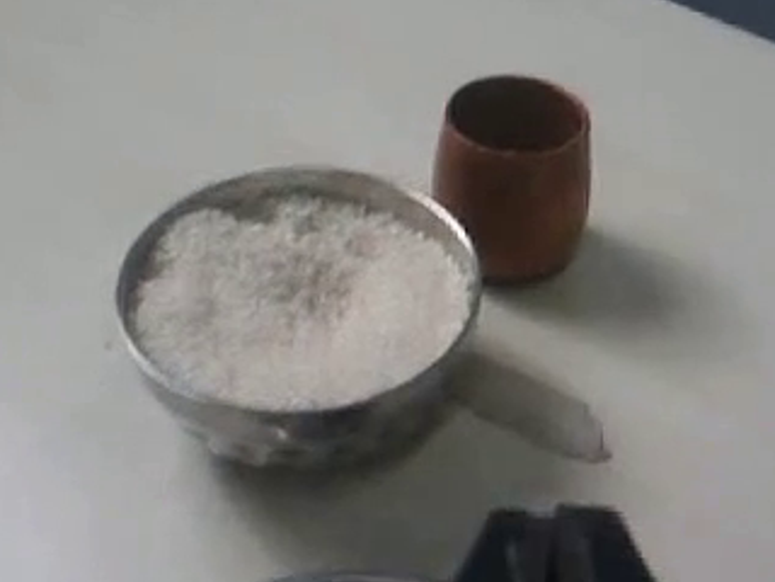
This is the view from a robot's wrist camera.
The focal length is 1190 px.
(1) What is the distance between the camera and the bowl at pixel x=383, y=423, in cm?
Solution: 43.8 centimetres
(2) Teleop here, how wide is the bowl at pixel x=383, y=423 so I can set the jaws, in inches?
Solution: 5.2 inches
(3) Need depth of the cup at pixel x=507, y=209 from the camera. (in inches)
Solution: 20.7 inches
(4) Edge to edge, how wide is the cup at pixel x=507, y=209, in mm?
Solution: 70 millimetres
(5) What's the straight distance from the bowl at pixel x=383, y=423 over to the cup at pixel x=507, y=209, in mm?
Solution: 128 millimetres
